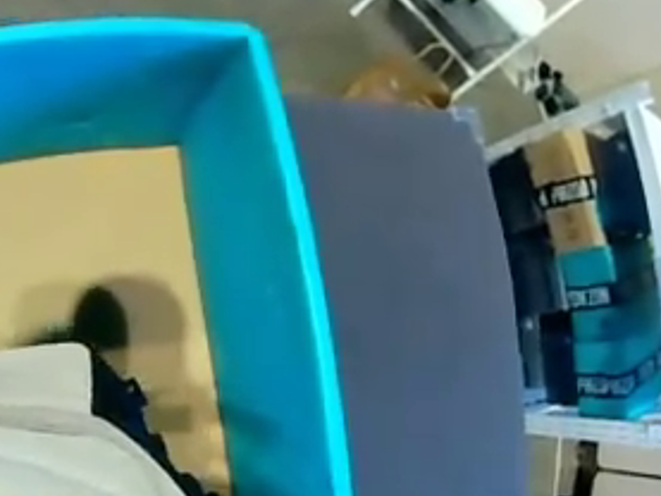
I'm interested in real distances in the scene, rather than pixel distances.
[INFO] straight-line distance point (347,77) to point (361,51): 0.15 m
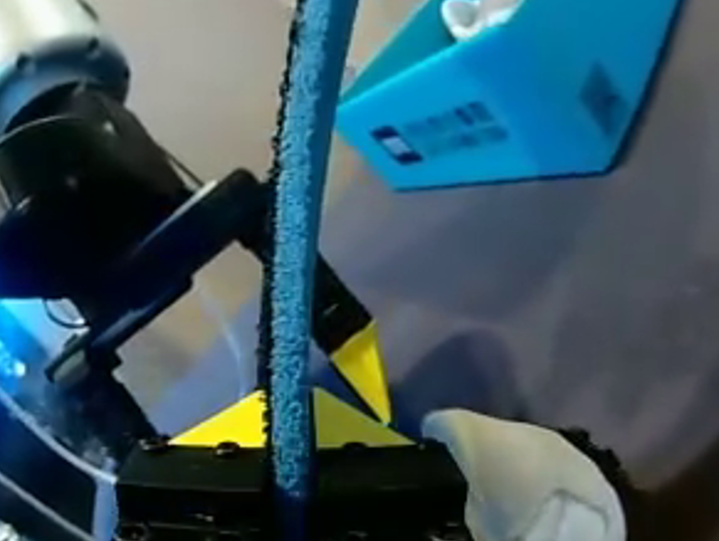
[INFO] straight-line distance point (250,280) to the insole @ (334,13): 1.88 m
